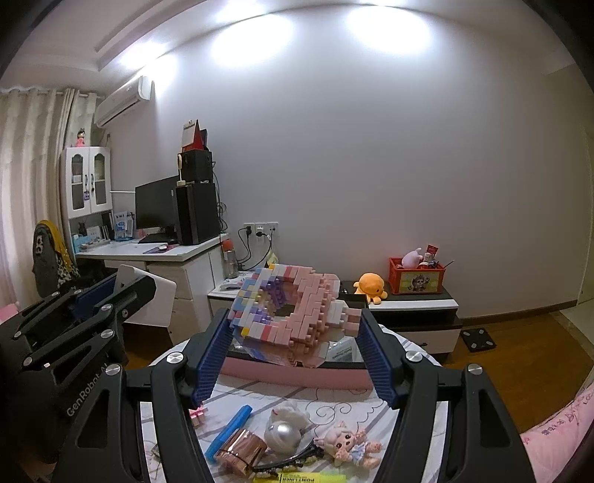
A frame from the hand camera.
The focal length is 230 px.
Q: What's the distance to pixel (x=481, y=335) from the camera position?
A: Pixel (x=481, y=335) sits about 1.170 m away.
Q: What's the distance to pixel (x=397, y=187) from the camera position?
A: Pixel (x=397, y=187) sits about 1.247 m away.
Q: What's the distance to pixel (x=250, y=115) from the camera position?
A: Pixel (x=250, y=115) sits about 1.307 m away.
Q: What's the distance to pixel (x=243, y=420) from the camera position?
A: Pixel (x=243, y=420) sits about 0.242 m away.
Q: What's the distance to pixel (x=111, y=302) from the camera position?
A: Pixel (x=111, y=302) sits about 0.099 m away.
Q: What's the distance to pixel (x=336, y=68) from the camera position?
A: Pixel (x=336, y=68) sits about 1.101 m away.
Q: Less than 0.5 m from the camera: is that where pixel (x=351, y=214) is?
A: No.
Q: What's the spatial distance between pixel (x=351, y=214) and pixel (x=250, y=115)?
A: It's about 0.934 m.
